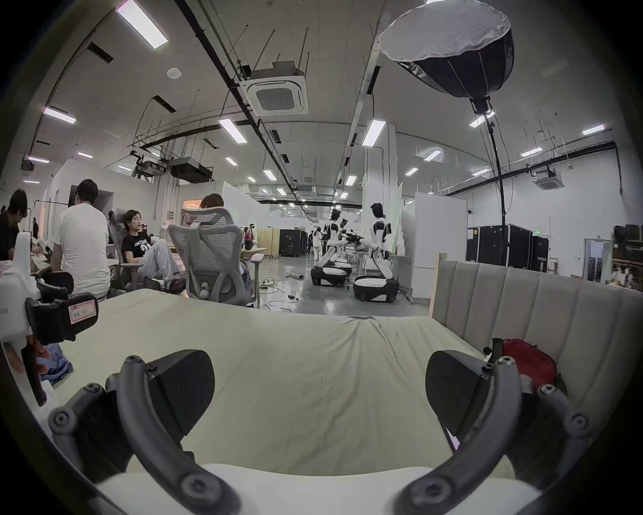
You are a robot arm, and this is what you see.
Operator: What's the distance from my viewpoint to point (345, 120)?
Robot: Somewhere near 4.93 m.
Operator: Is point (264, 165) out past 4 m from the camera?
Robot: yes
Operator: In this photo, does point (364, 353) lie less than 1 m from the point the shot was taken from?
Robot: yes
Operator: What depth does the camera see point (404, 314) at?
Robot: About 2.27 m.
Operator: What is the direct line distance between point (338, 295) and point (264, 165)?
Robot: 6.11 m or so.
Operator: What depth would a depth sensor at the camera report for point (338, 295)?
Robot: The camera is 3.10 m from point (338, 295).
